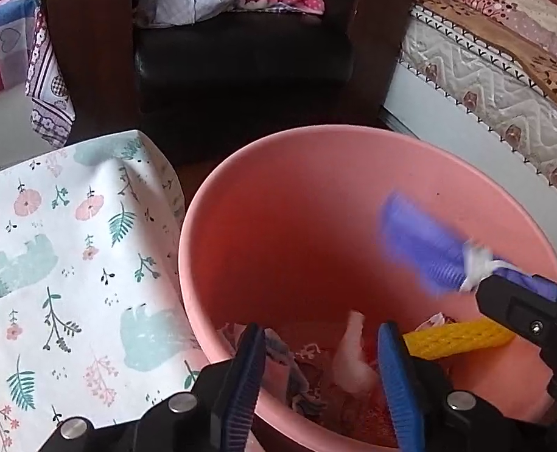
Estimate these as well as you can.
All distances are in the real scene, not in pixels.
distance from point x=116, y=311 to point x=464, y=434 is roughly 17.8 centimetres
The distance from the camera to point x=157, y=326 is 18.0 centimetres.
Between point x=464, y=434 and point x=89, y=173, the greater distance from the camera belongs to point x=89, y=173.
The range from the camera to point x=183, y=156 is 95.6 centimetres.
From the lens, point x=66, y=29 is about 60.9 centimetres away.
